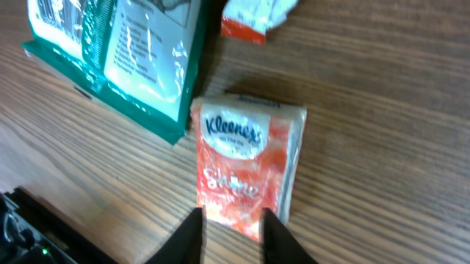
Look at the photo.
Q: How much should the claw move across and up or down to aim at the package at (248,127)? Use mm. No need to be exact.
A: right: 7mm; up: 28mm
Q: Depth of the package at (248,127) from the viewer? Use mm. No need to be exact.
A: about 108mm
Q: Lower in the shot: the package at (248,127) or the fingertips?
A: the fingertips
